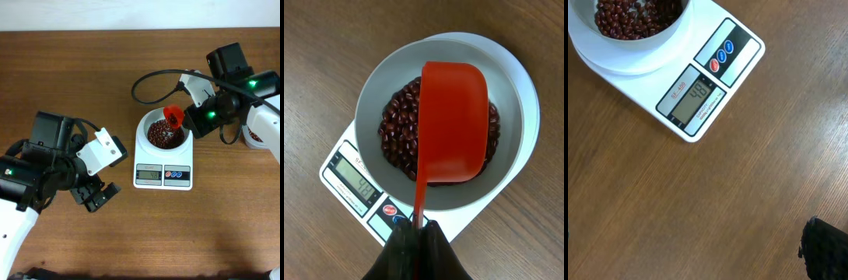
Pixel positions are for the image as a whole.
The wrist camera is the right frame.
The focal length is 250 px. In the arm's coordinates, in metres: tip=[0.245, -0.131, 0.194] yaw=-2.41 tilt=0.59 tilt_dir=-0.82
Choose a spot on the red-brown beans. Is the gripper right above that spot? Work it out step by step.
Red-brown beans: at (634, 16)
Spot straight below the gripper: (690, 191)
Gap right in the picture: about -0.062 m
Gap up in the picture: about 0.187 m
Picture right, in the arm's axes = (cos(yaw), sin(yaw)) = (cos(-2.41), sin(-2.41)) = (-0.744, -0.668)
Picture up, in the arm's axes = (-sin(yaw), cos(yaw)) = (0.668, -0.744)
Move = gap right * picture right + gap up * picture up = -0.062 * (-0.744, -0.668) + 0.187 * (0.668, -0.744) = (0.171, -0.098) m
New position = tip + move = (0.245, -0.131) + (0.171, -0.098) = (0.416, -0.229) m
Length of the move = sqrt(0.171^2 + (-0.098)^2) = 0.197 m
Lined up (within 0.02 m)? 0.197 >= 0.02, so no
